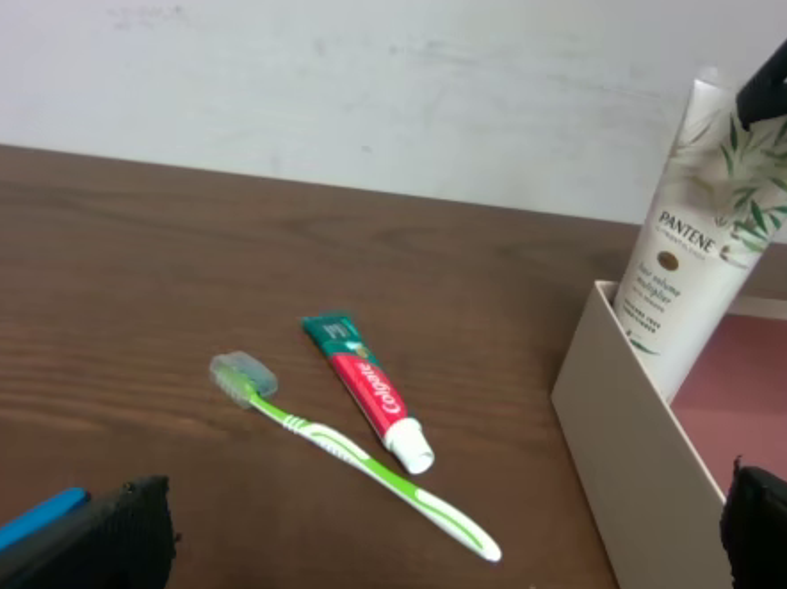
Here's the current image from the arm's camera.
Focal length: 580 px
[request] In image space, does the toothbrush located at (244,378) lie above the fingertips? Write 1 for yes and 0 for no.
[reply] 1.
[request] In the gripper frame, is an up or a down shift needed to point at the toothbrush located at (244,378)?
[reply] To aim directly at the toothbrush located at (244,378), the end effector must shift, in its own frame, down.
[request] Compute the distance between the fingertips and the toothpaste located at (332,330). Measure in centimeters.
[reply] Measured at the fingertips, my distance to the toothpaste located at (332,330) is 28.8 cm.
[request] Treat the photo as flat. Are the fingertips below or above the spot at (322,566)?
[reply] The fingertips appear above the spot at (322,566) in the photo.
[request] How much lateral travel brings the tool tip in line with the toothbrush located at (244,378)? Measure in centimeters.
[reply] For the fingers to line up with the toothbrush located at (244,378), the hand should shift 10.8 cm to the left.
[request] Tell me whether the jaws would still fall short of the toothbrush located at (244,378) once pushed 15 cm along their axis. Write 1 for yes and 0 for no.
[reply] 1
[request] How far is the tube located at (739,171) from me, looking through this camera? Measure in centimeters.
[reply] The range from the camera to the tube located at (739,171) is 24.2 cm.
